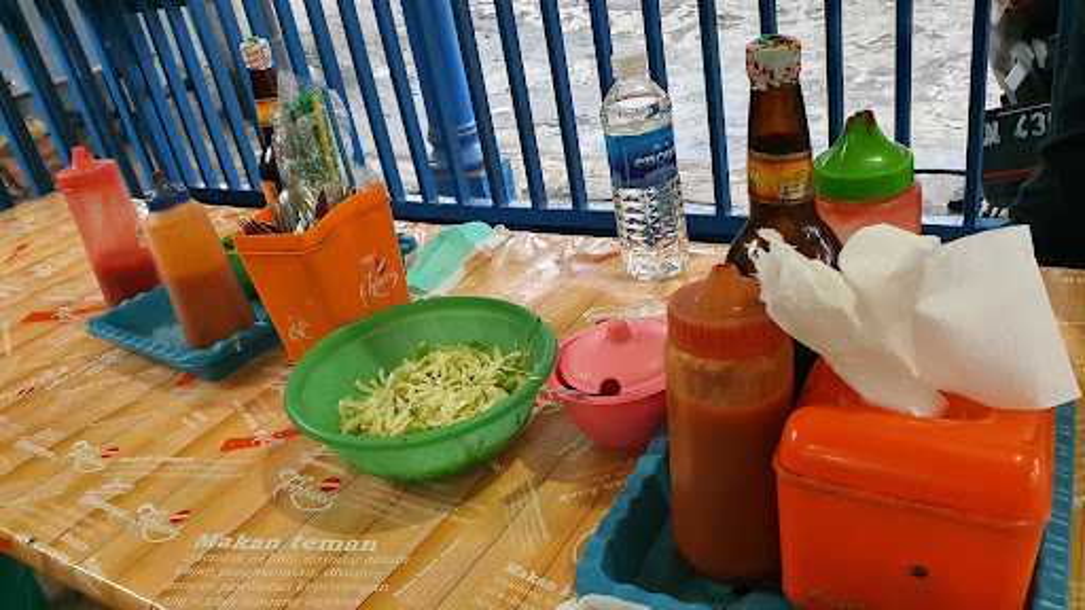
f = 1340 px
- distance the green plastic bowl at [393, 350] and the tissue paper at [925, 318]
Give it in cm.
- 52.1 cm
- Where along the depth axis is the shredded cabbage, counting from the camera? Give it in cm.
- 105.1 cm
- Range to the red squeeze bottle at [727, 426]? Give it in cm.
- 82.6 cm
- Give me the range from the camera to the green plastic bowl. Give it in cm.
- 113.5 cm
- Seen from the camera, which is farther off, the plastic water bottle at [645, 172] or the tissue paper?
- the plastic water bottle
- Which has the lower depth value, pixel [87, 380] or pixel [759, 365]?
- pixel [759, 365]
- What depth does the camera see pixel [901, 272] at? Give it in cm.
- 75.1 cm
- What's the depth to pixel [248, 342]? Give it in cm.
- 126.3 cm
